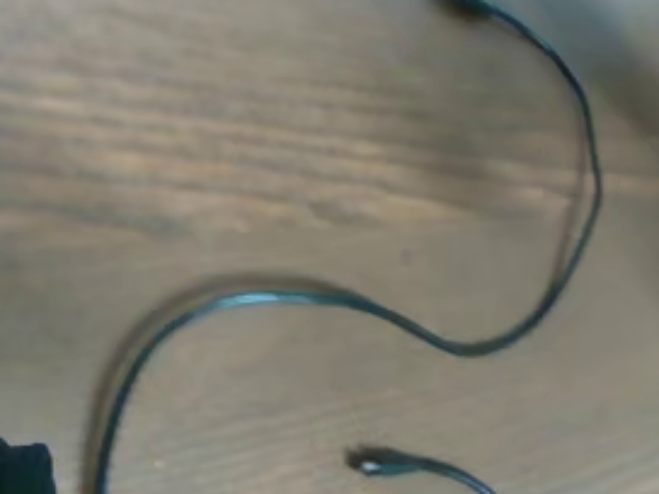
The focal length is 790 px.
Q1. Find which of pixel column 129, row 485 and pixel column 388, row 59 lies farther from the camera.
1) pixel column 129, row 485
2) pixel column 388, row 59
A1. 2

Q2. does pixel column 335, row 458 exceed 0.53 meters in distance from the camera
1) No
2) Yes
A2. 1

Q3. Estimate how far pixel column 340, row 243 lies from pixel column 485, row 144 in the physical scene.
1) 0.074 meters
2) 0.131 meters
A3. 2

